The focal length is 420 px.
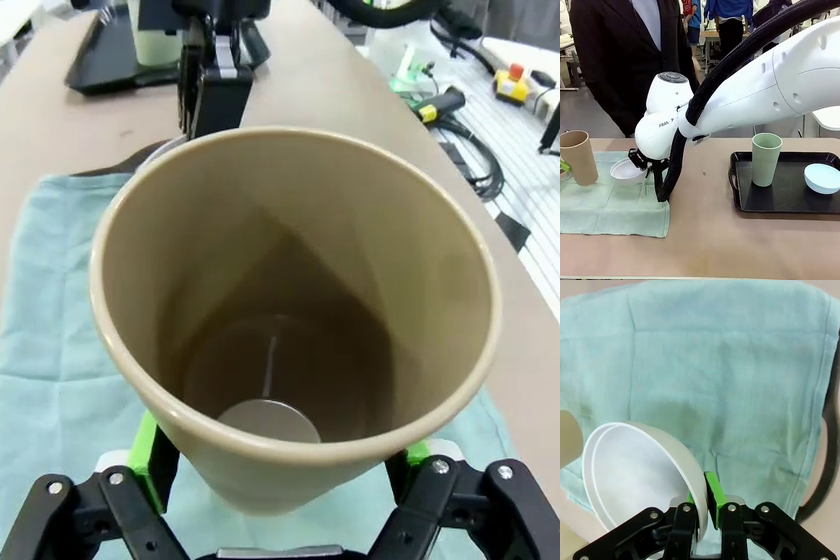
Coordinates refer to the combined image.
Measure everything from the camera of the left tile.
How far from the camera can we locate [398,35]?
768mm

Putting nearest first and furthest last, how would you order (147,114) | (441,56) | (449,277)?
(449,277)
(147,114)
(441,56)

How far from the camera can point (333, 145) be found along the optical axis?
0.11 m

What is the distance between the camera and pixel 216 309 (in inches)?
5.86

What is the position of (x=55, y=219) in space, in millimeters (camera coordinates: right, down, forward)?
(-198, -54, 336)

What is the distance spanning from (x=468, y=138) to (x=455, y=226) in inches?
30.08

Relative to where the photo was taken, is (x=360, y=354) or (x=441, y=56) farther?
(x=441, y=56)

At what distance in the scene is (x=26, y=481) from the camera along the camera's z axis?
0.21m

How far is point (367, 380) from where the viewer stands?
14.8 cm

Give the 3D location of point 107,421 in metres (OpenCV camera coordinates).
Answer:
(-0.112, 0.090, 0.248)

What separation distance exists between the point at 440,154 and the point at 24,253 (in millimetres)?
440

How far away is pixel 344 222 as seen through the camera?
12.6 cm

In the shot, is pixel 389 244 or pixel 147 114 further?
pixel 147 114

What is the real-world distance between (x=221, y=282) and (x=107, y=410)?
0.548 ft

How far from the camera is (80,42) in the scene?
62.7cm

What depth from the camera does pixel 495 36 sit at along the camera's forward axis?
304.3cm

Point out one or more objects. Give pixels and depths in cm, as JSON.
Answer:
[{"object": "tan cup", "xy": [291, 314], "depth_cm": 16.1}]

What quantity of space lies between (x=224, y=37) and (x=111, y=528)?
24.2 centimetres
